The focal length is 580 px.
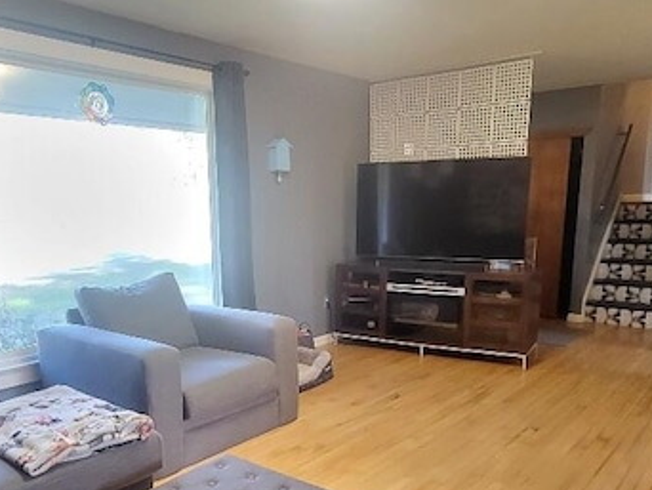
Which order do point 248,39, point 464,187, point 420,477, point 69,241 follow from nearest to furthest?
point 420,477
point 69,241
point 248,39
point 464,187

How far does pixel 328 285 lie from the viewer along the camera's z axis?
5.05 m

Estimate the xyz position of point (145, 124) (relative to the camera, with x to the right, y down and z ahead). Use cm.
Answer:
(-113, -73, 361)

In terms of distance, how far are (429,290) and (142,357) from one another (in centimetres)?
278

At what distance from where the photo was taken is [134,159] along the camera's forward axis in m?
3.60

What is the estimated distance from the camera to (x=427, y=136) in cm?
511

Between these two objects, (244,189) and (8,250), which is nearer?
(8,250)

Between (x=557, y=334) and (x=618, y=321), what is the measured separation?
90cm

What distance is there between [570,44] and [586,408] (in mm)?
2433

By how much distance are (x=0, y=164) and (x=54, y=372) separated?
43.6 inches

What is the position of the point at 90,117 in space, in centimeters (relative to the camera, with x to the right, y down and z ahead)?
(-134, -71, 328)

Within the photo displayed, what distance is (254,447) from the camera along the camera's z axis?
2840mm

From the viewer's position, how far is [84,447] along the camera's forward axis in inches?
72.6

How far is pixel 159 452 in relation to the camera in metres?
2.07

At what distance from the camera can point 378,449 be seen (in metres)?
2.85

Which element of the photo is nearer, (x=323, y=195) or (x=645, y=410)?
(x=645, y=410)

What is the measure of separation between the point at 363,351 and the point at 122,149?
2.48 metres

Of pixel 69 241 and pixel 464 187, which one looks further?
pixel 464 187

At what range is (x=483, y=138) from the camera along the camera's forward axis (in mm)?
4803

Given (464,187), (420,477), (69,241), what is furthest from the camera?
(464,187)

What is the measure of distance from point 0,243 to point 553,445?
3023mm

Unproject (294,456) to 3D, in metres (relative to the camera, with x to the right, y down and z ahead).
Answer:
(-0.16, 1.04, 2.74)

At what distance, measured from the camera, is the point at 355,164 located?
5.28 metres
